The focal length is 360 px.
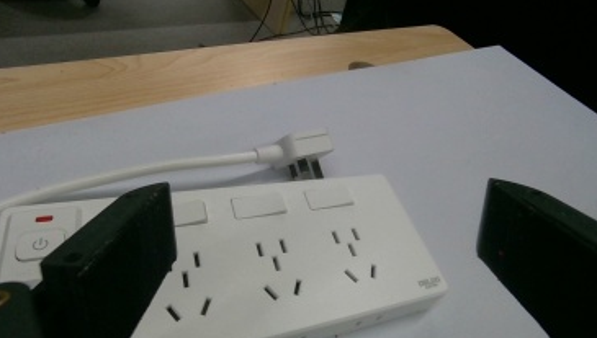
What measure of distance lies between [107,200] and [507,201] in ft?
0.563

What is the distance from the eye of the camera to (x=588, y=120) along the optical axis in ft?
1.479

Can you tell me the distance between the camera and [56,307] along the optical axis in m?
0.059

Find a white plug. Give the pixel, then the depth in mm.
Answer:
(303, 154), 226 mm

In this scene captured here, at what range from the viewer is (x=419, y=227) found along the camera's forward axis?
0.253 m

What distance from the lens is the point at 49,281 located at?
59 millimetres

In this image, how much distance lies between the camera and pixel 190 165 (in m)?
0.206

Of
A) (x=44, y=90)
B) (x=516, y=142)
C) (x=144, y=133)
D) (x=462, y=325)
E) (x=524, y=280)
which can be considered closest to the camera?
(x=524, y=280)

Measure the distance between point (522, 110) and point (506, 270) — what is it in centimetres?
40.4

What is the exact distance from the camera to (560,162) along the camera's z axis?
0.363m

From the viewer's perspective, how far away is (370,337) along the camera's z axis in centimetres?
19.0

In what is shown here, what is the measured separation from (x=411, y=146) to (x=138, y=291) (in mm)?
278

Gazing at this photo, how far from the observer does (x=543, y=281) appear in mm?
77

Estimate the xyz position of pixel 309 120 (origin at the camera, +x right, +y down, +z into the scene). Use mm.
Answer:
(9, -42, 302)

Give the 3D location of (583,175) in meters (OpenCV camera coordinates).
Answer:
(0.284, 0.007, 0.359)

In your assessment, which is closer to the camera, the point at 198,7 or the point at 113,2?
the point at 113,2

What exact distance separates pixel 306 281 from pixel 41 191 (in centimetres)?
14.7

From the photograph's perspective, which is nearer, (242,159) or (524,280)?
(524,280)
